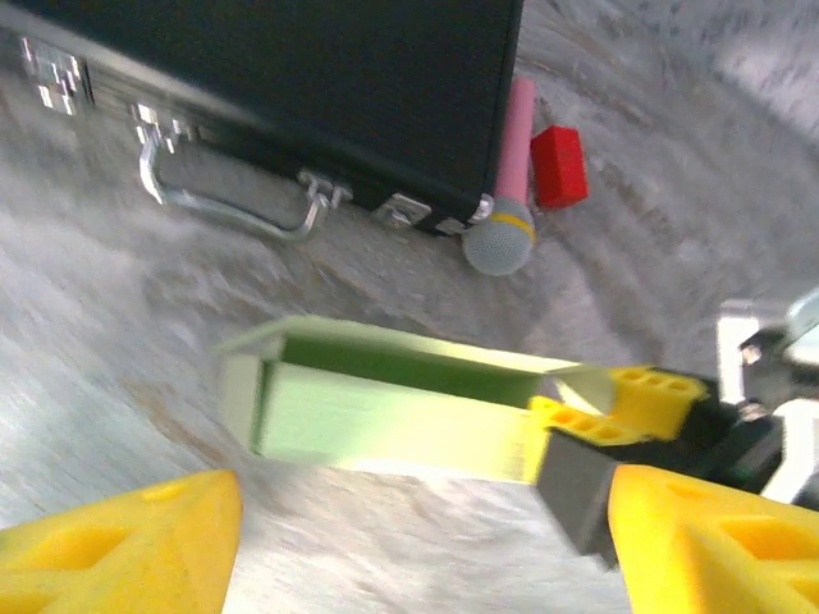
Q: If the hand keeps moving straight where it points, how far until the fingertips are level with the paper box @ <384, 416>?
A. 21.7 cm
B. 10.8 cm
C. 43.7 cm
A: B
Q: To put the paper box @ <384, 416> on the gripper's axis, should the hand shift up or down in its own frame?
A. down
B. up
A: A
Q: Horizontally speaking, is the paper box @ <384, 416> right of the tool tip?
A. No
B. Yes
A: A
